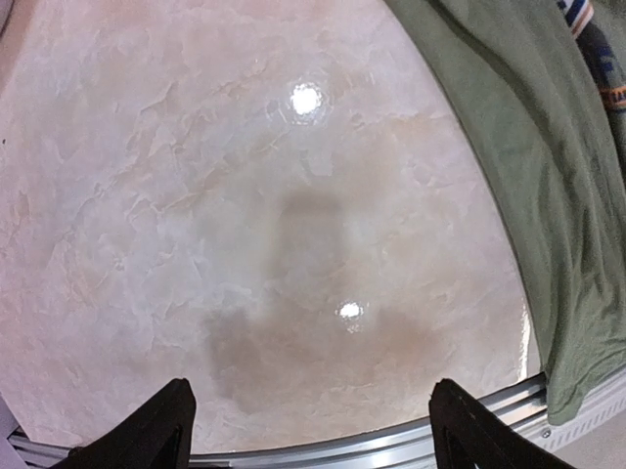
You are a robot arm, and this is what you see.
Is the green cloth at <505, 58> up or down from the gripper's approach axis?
Shift up.
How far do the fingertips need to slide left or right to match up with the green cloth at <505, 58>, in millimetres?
Just about 119 millimetres to the right.
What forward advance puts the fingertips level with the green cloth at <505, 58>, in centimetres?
Roughly 13.1 centimetres ahead of the tips.
